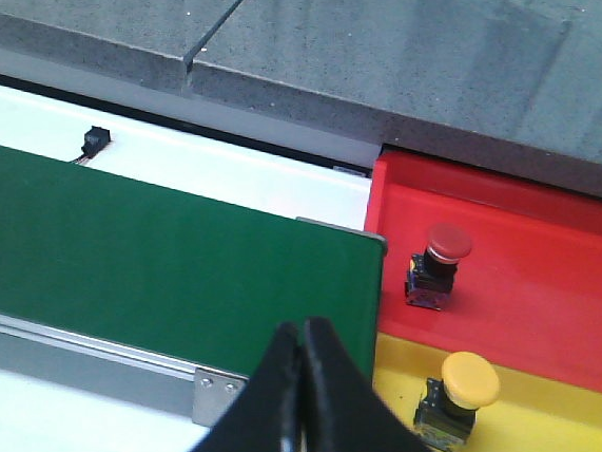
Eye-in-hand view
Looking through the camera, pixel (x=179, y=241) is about 39.0 cm away.
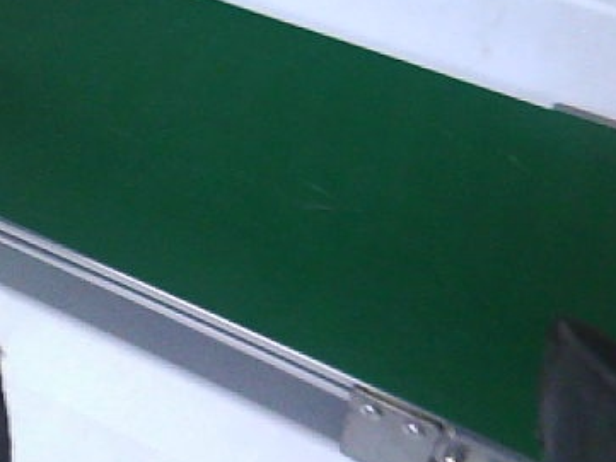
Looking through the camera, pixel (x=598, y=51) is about 48.1 cm away.
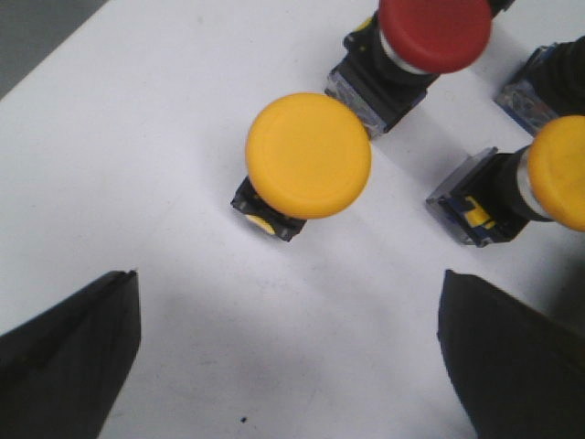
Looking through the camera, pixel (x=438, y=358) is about 20.5 cm away.
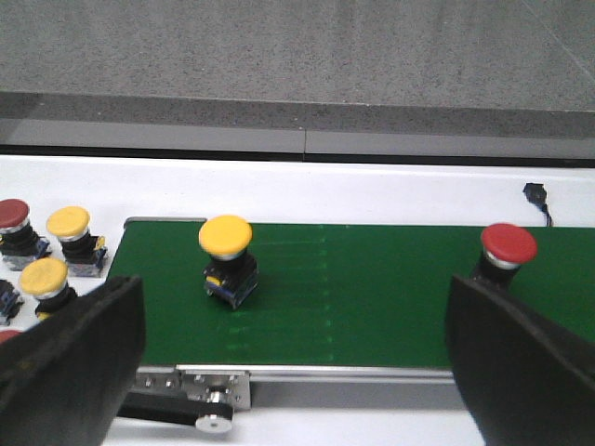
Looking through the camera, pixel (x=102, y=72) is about 58.6 cm away.
